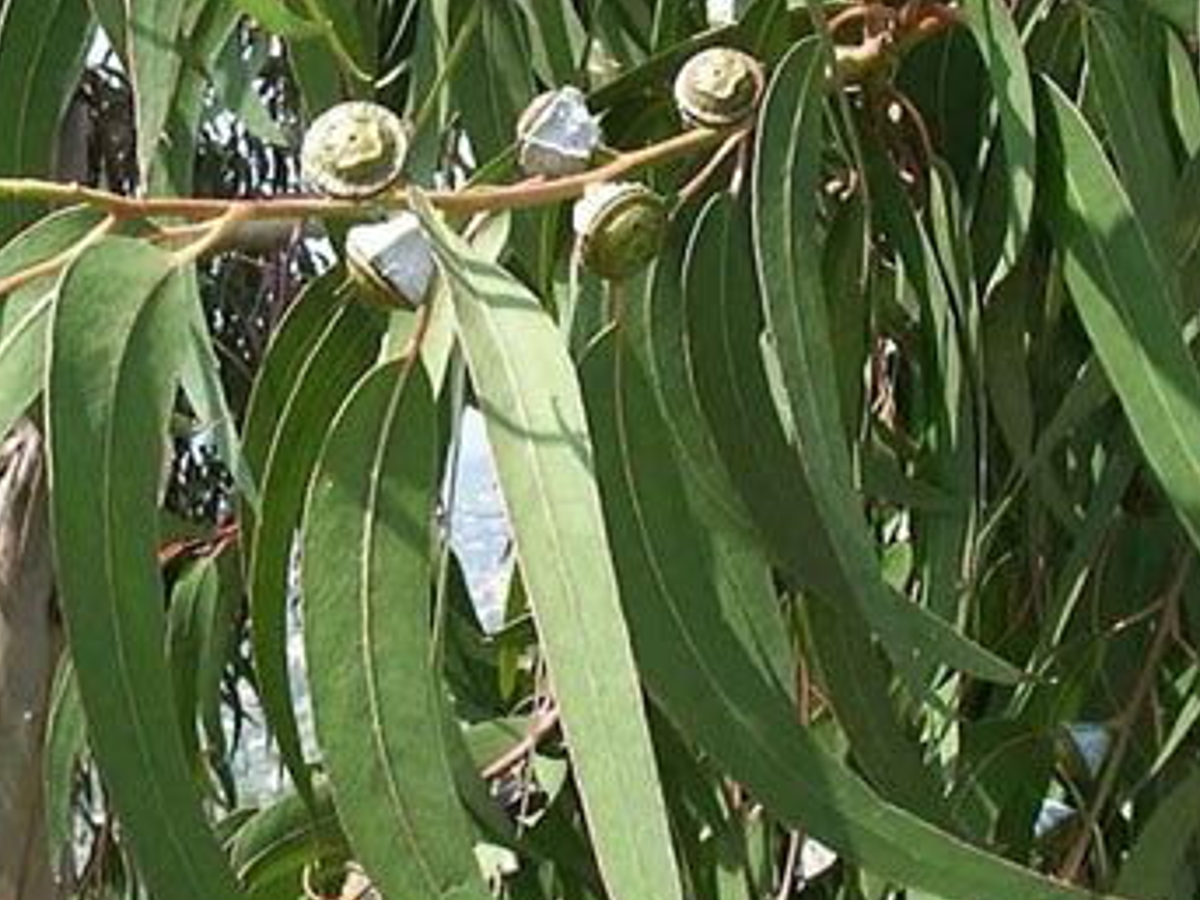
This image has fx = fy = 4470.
**Question:** To pick up the ribbed gum nut at pixel (355, 152), how wide is it across? Report lengths in cm. Format: JSON
**Answer:** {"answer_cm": 2}

**Question:** What is the true 3D distance from the narrow lanceolate leaf at pixel (131, 639) to the ribbed gum nut at pixel (355, 152)? Report lengths in cm. Format: JSON
**Answer:** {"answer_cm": 11}

